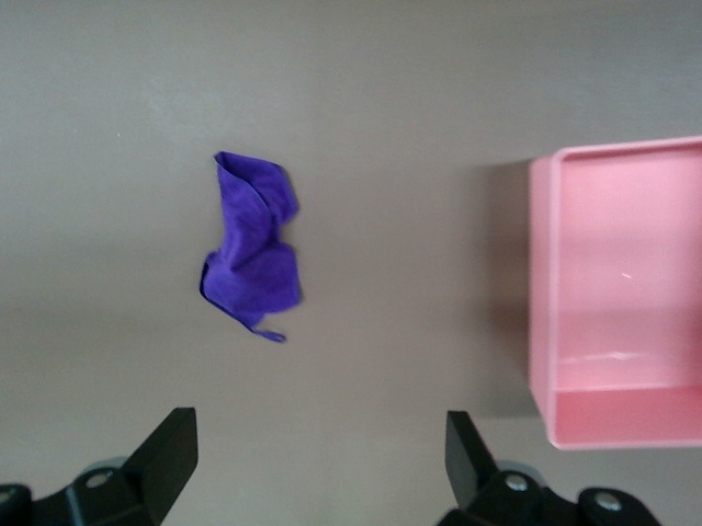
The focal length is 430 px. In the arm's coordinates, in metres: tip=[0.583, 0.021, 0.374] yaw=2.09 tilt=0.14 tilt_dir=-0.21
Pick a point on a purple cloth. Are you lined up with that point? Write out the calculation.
Purple cloth: at (249, 276)
Where the gripper would land: (371, 246)
Error right in the image ≈ -0.134 m
Error up in the image ≈ -0.023 m
Image right, in the arm's axes = (cos(yaw), sin(yaw)) = (cos(2.09), sin(2.09)) = (-0.496, 0.868)
Image up, in the arm's axes = (-sin(yaw), cos(yaw)) = (-0.868, -0.496)
Move = error right × image right + error up × image up = -0.134 × (-0.496, 0.868) + (-0.023) × (-0.868, -0.496) = (0.086, -0.105) m
New position = tip + move = (0.583, 0.021) + (0.086, -0.105) = (0.669, -0.084) m
Length of the move = √(0.086² + (-0.105)²) = 0.136 m
Lined up (within 0.02 m)? 0.136 ≥ 0.02, so no
